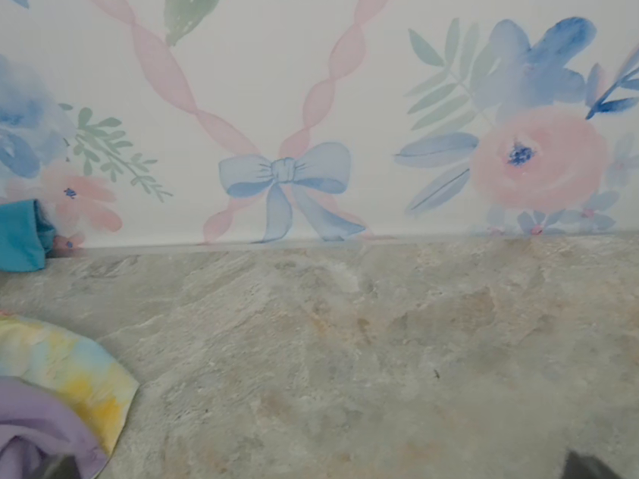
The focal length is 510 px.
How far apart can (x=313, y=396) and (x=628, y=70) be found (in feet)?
1.35

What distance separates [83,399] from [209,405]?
102 millimetres

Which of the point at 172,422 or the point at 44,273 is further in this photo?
the point at 44,273

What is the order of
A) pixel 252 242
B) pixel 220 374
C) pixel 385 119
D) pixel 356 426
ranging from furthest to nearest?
1. pixel 252 242
2. pixel 385 119
3. pixel 220 374
4. pixel 356 426

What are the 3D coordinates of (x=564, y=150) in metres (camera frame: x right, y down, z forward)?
(0.258, -0.089, 0.530)

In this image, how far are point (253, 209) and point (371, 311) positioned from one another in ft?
0.58

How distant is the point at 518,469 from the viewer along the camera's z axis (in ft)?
1.28

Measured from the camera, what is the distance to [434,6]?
44.1 centimetres

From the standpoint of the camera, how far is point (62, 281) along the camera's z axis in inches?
21.59

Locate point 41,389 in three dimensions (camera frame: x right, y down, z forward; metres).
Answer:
(-0.225, 0.112, 0.424)

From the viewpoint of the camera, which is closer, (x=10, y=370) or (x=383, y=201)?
(x=10, y=370)

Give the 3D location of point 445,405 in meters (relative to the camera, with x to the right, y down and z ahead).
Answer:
(0.102, 0.125, 0.428)

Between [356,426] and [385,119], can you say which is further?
[385,119]

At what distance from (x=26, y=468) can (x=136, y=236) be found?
272mm

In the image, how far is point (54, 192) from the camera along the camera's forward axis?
0.56 metres

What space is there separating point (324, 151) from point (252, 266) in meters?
0.14

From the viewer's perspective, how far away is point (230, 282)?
53.6 cm

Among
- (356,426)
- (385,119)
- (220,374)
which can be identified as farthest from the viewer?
(385,119)

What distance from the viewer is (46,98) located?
49.6 cm

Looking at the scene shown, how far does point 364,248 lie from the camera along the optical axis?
22.20 inches

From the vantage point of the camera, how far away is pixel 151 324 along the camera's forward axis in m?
0.50

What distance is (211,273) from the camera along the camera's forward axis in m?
0.55
